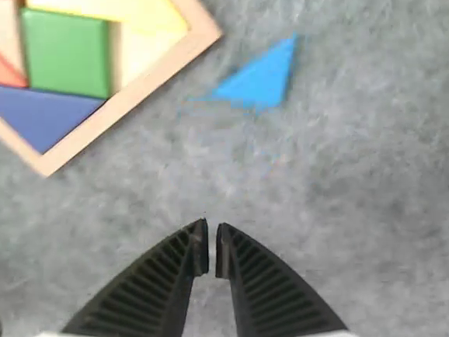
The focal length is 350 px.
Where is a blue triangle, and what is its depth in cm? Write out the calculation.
Position in the image: (254, 81)
Edges: (248, 63), (276, 106)
Span in pixels = √((276 − 248)² + (106 − 63)²) = 51 px
Physical span ≈ 2.6 cm
Distance from the camera = focal length × physical span ÷ span in pixels = 350 × 2.6 ÷ 51 = 17.8 cm
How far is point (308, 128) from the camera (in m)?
0.185
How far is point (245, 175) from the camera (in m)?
0.197
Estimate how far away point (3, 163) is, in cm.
19.4
